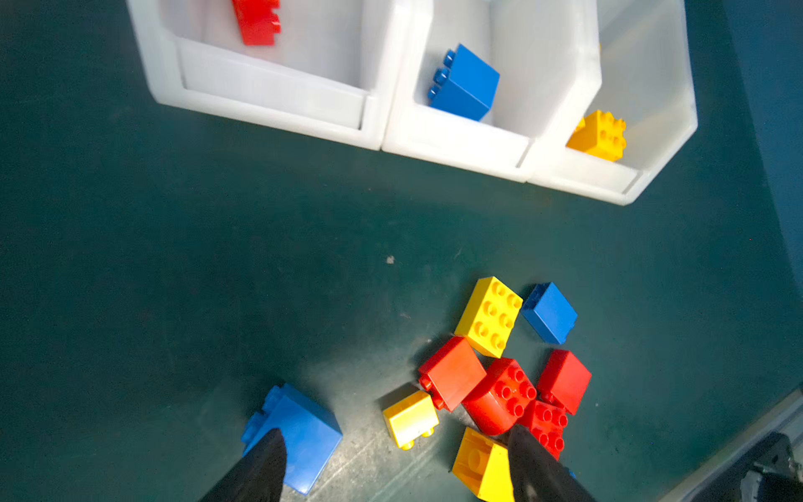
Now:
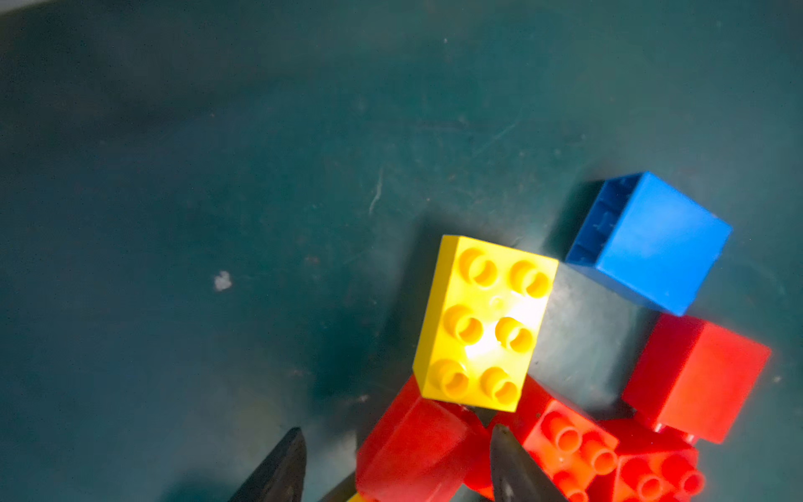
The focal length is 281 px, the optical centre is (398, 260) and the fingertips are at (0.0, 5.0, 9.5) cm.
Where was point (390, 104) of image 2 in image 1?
[471, 224]
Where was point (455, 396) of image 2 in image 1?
[481, 340]
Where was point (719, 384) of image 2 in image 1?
[573, 383]
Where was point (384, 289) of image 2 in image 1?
[451, 292]
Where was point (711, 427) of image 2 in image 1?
[570, 404]
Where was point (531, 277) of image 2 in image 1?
[514, 300]
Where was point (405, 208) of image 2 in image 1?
[467, 262]
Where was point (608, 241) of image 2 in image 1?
[538, 303]
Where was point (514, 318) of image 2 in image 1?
[507, 314]
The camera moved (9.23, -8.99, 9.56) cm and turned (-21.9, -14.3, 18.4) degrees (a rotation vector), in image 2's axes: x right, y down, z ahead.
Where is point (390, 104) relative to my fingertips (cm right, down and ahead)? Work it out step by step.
Match in image 1: (471, 224)
Lens distortion: small
Corrected for the turn = (471, 224) rotated by (21.9, 14.3, -18.4) degrees = (532, 51)
Disparity in x = 532 - 390 = 142 px
Pixels from centre = 532 - 398 = 134 px
Depth = (focal length * move right - pixels from centre * move ahead) / disparity = (281 * 9.23 - 134 * 9.56) / 142 = (2593.63 - 1281.04) / 142 = 1312.59 / 142 = 9.2 cm
Right of the camera: about -0.2 cm
Down from the camera: about -4.8 cm
From the fingertips = (right, down, depth) - fingertips = (-0.2, -4.8, 9.2) - (0.0, 5.0, 9.5) = (-0.2, -9.8, -0.3) cm
If I closed now, would that point be between the fingertips? no
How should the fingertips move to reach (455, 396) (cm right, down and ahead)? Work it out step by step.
Match in image 1: (481, 340)
Lens distortion: small
Corrected for the turn = (481, 340) rotated by (21.9, 14.3, -18.4) degrees = (569, 189)
Disparity in y = 189 - 396 = -207 px
Pixels from centre = 189 - 260 = -71 px
Depth = (focal length * move down - pixels from centre * move ahead) / disparity = (281 * (-8.99) - (-71) * 9.56) / (-207) = (-2526.19 - (-678.76)) / (-207) = -1847.43 / (-207) = 8.9 cm
Right of the camera: about 1.8 cm
Down from the camera: about 4.0 cm
From the fingertips = (right, down, depth) - fingertips = (1.8, 4.0, 8.9) - (0.0, 5.0, 9.5) = (1.8, -1.0, -0.6) cm
If I closed now, would that point be between the fingertips? maybe
